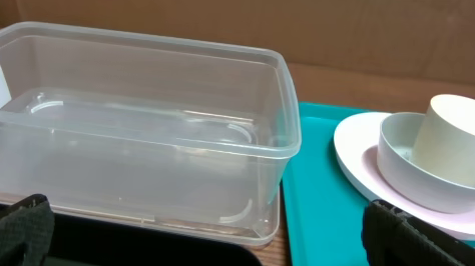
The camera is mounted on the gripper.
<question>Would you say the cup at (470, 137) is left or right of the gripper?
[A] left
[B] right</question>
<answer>B</answer>
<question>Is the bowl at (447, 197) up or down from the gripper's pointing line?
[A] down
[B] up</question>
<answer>A</answer>
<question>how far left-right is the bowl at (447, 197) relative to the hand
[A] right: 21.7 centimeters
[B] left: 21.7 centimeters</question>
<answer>A</answer>
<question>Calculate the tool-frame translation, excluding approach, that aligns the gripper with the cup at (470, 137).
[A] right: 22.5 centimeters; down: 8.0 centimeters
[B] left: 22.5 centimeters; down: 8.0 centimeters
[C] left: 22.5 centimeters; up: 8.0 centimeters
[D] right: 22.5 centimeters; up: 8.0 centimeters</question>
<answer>A</answer>
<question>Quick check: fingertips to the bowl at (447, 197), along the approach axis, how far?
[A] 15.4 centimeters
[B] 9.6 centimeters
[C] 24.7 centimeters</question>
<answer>A</answer>
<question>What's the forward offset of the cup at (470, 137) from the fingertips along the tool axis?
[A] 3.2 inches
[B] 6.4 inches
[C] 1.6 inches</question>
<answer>B</answer>
